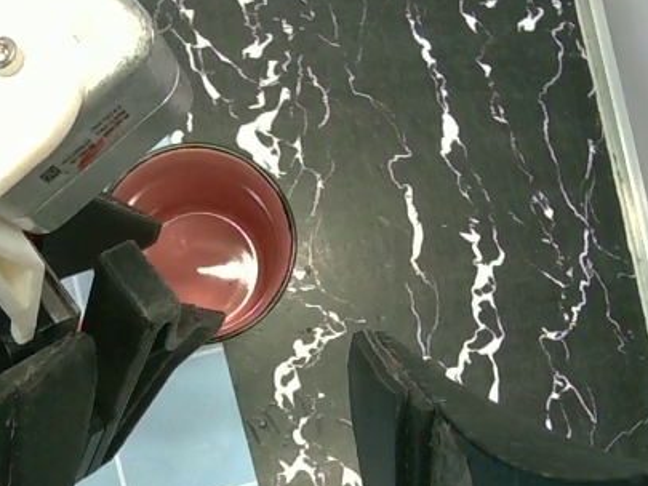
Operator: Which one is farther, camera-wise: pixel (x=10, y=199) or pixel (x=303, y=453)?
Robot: pixel (x=303, y=453)
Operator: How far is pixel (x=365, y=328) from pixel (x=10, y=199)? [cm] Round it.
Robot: 29 cm
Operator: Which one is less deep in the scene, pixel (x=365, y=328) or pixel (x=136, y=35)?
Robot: pixel (x=136, y=35)
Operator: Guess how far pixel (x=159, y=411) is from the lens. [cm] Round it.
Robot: 36 cm
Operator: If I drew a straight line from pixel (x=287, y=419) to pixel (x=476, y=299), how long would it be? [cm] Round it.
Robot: 14 cm
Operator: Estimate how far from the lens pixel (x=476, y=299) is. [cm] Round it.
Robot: 41 cm
